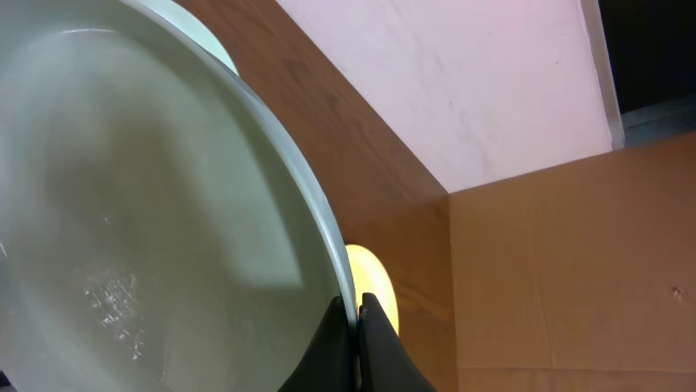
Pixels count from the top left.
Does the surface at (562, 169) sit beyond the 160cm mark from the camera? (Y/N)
N.
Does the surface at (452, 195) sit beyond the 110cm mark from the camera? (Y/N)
N.
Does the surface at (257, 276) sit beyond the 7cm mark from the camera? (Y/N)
Y.
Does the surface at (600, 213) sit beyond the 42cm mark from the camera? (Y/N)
Y.
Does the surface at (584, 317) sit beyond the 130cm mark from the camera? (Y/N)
N.
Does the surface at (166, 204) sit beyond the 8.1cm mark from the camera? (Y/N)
Y.
